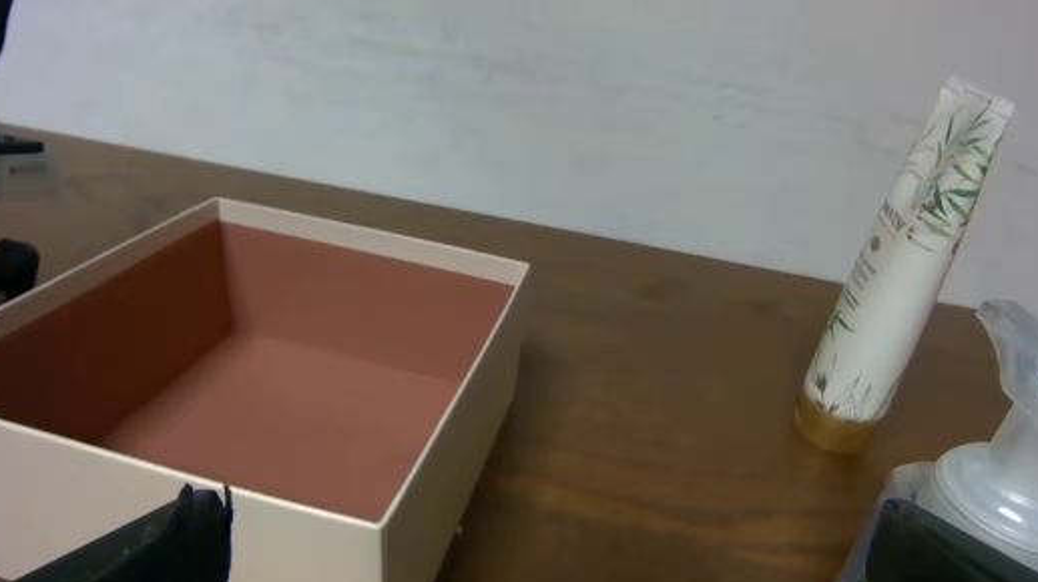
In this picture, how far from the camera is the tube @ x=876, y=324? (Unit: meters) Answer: ~0.336m
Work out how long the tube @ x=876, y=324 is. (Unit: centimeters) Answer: ~20.4cm
